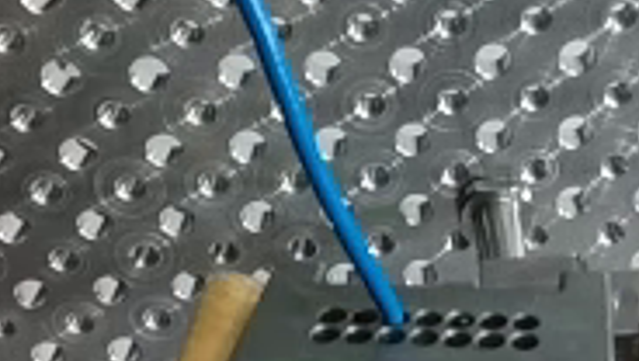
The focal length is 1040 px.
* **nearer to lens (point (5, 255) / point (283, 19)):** point (283, 19)
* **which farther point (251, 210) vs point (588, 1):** point (251, 210)
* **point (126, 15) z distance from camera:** 0.244 m
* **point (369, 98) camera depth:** 0.250 m
